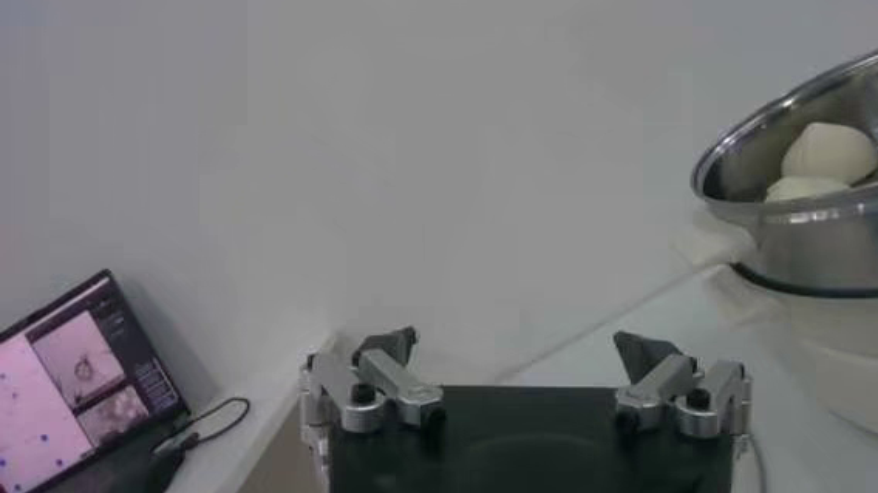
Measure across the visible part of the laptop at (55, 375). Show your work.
Physical span ≈ 24.0 cm
Edges: (25, 319), (100, 457)
Span in the image = √((100 − 25)² + (457 − 319)²) = 157 px
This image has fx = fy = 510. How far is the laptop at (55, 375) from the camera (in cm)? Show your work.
Distance from the camera = focal length × physical span ÷ span in the image = 510 × 24.0 ÷ 157 = 78.0 cm
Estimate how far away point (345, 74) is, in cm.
69.0
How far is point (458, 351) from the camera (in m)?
0.776
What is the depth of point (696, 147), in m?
0.698
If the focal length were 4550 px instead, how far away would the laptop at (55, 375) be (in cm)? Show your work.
Distance from the camera = focal length × physical span ÷ span in the image = 4550 × 24.0 ÷ 157 = 695.5 cm
